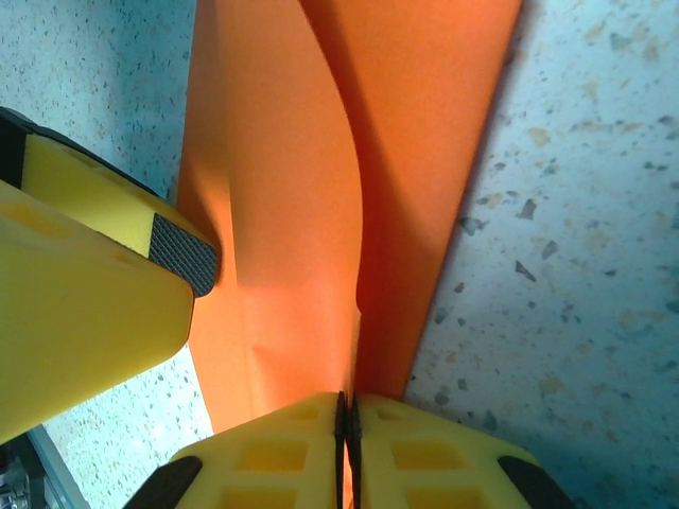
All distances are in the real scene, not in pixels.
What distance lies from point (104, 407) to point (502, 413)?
0.687ft

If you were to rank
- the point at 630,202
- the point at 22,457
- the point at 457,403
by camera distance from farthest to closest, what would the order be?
the point at 22,457, the point at 457,403, the point at 630,202

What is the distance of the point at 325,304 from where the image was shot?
9.5 centimetres

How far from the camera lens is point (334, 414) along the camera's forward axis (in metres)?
0.078

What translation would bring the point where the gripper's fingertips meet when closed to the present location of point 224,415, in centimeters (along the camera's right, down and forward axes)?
(-3.9, 1.6, 3.9)

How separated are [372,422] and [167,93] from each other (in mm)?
120

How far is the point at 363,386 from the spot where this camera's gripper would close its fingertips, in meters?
0.007

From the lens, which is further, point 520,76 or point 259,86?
point 259,86

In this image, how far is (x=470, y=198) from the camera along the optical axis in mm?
73

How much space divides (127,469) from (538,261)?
0.710ft

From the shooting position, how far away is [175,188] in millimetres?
138

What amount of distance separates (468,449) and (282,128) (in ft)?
0.244

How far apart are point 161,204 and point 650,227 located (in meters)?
0.126

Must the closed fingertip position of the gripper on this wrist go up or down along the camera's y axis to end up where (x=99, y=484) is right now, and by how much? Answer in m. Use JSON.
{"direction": "down", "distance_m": 0.093}

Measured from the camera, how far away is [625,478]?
63mm

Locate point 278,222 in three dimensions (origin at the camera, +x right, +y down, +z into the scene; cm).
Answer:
(-1.5, -0.9, 9.9)

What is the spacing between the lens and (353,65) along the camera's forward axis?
81 millimetres

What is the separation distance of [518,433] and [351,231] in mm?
49

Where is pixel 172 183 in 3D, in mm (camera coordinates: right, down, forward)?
(-57, -25, 139)

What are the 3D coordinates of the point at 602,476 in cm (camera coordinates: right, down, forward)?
(4.1, 3.4, 6.5)

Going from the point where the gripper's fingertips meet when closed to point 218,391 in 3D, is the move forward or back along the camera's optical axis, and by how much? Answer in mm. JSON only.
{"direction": "forward", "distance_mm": 40}

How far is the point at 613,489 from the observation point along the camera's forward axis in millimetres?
64

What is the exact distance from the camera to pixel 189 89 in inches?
4.88

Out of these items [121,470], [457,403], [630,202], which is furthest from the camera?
[121,470]

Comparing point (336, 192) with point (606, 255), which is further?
point (336, 192)

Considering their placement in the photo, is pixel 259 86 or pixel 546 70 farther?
pixel 259 86

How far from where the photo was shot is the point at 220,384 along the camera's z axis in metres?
0.132
